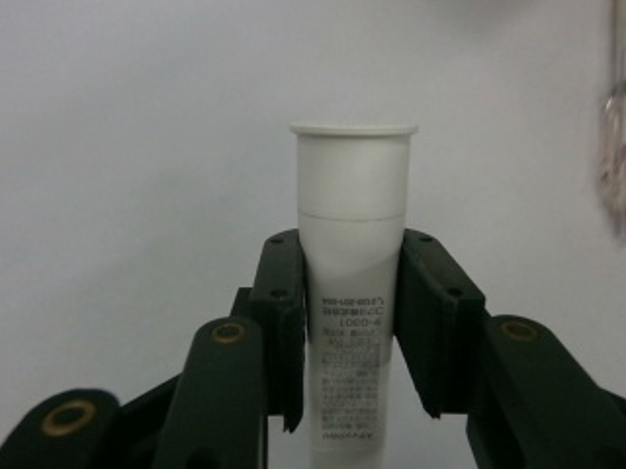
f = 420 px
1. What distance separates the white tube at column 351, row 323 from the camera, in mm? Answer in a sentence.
The range from the camera to the white tube at column 351, row 323 is 79 millimetres.
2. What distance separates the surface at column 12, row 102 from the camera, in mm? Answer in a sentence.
The range from the camera to the surface at column 12, row 102 is 163 millimetres.
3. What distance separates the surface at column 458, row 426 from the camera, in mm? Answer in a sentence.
The range from the camera to the surface at column 458, row 426 is 147 millimetres.
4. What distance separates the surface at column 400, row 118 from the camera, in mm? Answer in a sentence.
The range from the camera to the surface at column 400, row 118 is 171 millimetres.
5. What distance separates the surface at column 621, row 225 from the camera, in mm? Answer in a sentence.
The range from the camera to the surface at column 621, row 225 is 166 millimetres.
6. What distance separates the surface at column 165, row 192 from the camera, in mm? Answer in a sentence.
The range from the camera to the surface at column 165, row 192 is 159 millimetres.
